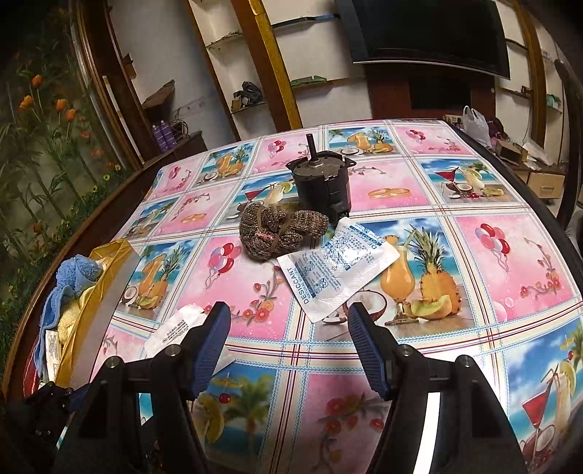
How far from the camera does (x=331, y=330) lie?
0.149 meters

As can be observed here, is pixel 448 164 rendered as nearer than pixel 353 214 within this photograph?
No

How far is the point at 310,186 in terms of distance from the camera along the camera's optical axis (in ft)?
0.676

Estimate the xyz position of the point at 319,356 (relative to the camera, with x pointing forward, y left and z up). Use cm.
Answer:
(13.7, -2.1, -7.3)

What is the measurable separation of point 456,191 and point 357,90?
4.336 ft

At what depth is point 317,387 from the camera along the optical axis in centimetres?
12.2

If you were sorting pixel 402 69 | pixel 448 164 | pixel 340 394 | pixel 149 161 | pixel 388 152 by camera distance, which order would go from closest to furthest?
pixel 340 394 → pixel 448 164 → pixel 388 152 → pixel 402 69 → pixel 149 161

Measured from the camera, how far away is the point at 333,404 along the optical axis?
11.1 cm

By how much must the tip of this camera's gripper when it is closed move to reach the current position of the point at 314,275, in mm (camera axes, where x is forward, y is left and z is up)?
(38, -18, 15)

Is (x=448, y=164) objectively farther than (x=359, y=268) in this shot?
Yes

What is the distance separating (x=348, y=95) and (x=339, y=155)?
1.320 meters

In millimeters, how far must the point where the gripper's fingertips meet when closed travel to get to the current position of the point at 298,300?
47

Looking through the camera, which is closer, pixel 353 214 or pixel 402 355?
pixel 402 355

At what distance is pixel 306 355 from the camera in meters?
0.140

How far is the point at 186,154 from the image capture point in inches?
52.87

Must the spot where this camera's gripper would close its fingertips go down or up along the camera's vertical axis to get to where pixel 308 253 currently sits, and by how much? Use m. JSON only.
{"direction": "up", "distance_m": 0.032}

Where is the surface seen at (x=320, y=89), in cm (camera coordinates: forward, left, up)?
(116.0, -19.9, 99.7)

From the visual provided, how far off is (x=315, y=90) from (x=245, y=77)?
0.465 metres

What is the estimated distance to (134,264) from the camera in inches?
10.89

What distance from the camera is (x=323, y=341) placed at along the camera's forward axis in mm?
145

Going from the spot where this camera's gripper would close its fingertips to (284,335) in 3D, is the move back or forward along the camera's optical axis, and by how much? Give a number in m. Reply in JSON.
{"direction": "forward", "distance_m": 0.026}

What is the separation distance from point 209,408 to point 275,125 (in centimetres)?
147.6

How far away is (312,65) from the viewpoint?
105.5 centimetres

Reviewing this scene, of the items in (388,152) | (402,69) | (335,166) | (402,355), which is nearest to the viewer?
(402,355)

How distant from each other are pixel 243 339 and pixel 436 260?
0.561 ft

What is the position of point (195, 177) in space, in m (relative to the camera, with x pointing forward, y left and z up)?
(0.457, 0.211, 0.156)

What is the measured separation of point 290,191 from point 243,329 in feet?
0.645
